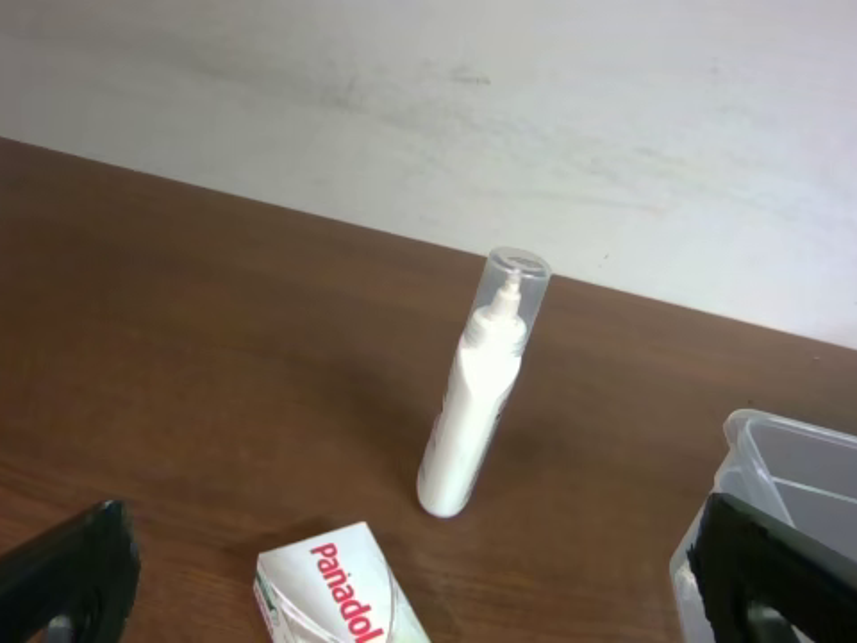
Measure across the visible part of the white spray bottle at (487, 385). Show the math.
Real size ≈ 2.9 cm
Edges: (449, 373), (509, 393)
Size in the image = √((509 − 449)² + (393 − 373)²) = 63 px
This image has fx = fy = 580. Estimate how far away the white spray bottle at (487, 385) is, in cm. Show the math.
Distance from the camera = focal length × real size / size in the image = 580 × 2.9 / 63 = 26.7 cm
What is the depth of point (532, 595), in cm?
28.2
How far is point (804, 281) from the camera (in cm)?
60.3
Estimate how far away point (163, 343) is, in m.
0.387
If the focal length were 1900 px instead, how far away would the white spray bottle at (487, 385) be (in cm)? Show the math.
Distance from the camera = focal length × real size / size in the image = 1900 × 2.9 / 63 = 87.5 cm
